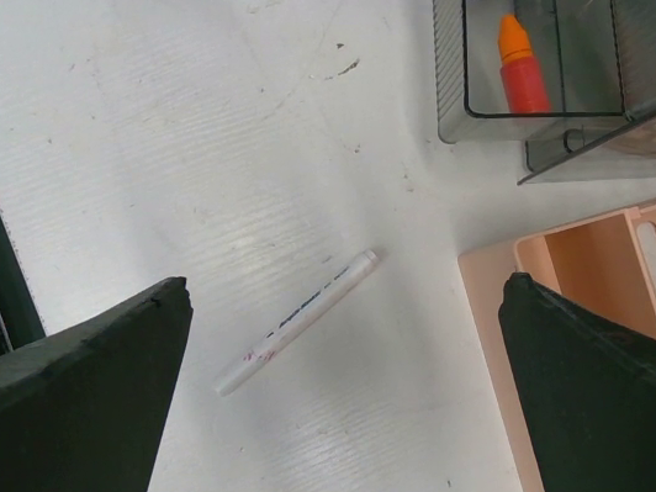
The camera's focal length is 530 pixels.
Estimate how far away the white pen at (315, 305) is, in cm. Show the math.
True size: about 12.5 cm
Opposite edges: (217, 391), (375, 254)
Size in the image = sqrt((375 - 217)^2 + (391 - 254)^2) = 209 px
Depth = focal length * true size / size in the image = 530 * 12.5 / 209 = 31.7 cm
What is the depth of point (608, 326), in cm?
10.5
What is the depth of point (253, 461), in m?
0.31
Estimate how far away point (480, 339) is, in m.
0.34
